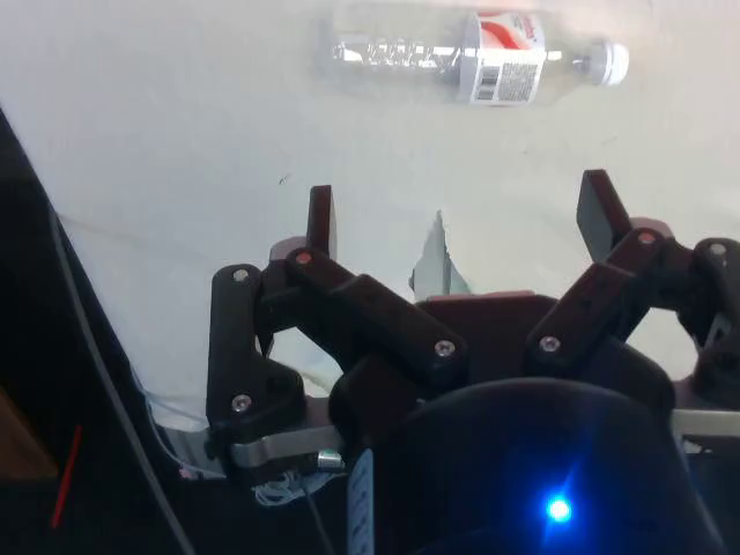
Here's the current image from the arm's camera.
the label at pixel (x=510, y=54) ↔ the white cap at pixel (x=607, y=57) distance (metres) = 0.08
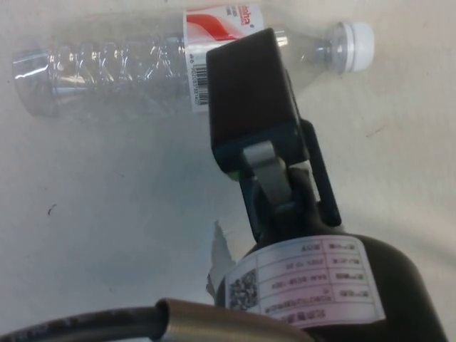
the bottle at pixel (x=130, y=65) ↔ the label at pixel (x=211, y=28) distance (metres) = 0.05
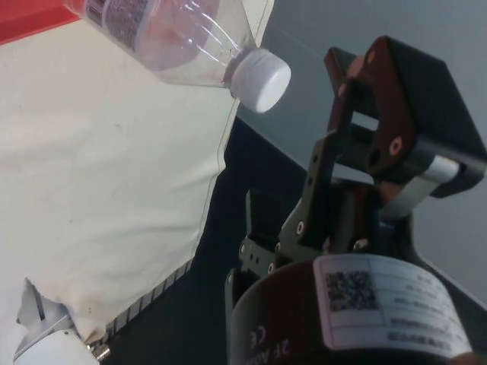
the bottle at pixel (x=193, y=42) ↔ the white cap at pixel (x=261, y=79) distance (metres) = 0.04
